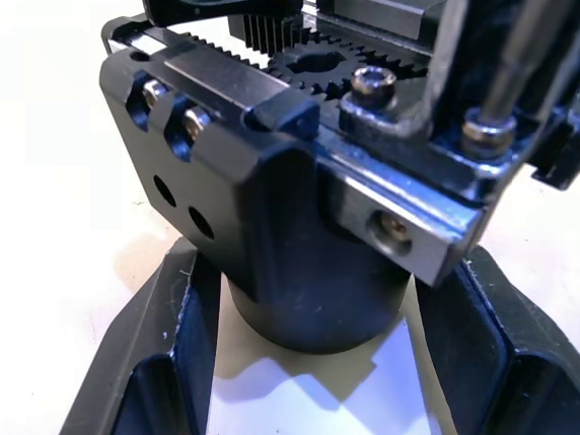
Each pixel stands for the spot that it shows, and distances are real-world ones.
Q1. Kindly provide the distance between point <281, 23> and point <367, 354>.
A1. Roughly 7.4 centimeters

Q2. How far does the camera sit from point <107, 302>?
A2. Roughly 10.0 centimeters

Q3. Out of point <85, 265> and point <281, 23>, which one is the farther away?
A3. Point <85, 265>

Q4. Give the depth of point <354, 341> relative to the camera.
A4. Roughly 9.0 centimeters

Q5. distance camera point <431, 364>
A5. Roughly 9.1 centimeters

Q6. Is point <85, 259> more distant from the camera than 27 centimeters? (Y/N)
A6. N

